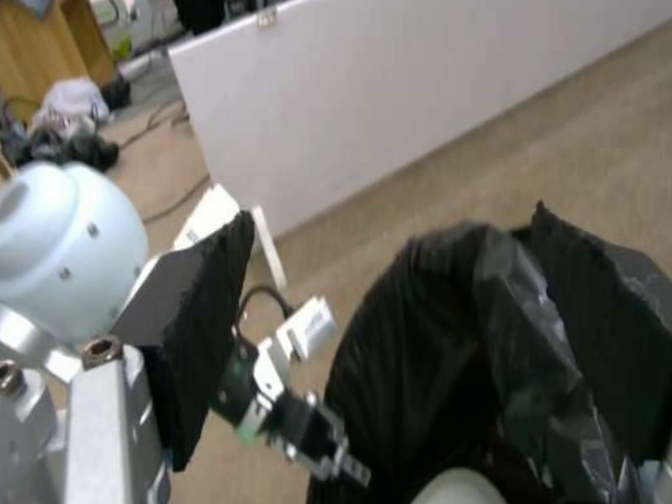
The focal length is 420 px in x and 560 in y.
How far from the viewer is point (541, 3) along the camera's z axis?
1.17m

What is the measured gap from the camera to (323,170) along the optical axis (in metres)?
1.08

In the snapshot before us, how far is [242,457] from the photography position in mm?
744

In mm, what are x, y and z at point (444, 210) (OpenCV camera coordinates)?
(272, -77, 1039)

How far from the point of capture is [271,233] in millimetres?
1089

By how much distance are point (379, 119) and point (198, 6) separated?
5.179ft

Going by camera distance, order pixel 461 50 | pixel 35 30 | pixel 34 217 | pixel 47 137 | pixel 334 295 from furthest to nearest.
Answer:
pixel 35 30, pixel 47 137, pixel 461 50, pixel 334 295, pixel 34 217

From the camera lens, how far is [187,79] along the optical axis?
35.49 inches

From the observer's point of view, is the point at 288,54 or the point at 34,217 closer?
the point at 34,217

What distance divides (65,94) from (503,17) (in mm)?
2069

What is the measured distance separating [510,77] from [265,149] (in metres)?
0.74

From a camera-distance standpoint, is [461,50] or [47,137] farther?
[47,137]

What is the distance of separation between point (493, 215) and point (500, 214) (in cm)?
1.8

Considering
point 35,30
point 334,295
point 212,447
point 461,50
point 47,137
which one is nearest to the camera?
point 212,447

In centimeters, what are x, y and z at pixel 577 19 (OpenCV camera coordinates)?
(74.1, -53.6, 123.8)

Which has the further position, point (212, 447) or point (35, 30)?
point (35, 30)

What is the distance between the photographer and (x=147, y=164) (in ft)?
5.98

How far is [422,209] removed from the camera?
3.495 ft

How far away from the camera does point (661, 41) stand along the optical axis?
1.33m

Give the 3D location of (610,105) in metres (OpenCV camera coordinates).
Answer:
(0.797, -0.320, 1.170)

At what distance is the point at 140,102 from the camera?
2360 millimetres

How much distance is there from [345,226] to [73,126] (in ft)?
5.44

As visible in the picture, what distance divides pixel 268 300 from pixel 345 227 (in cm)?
25.0
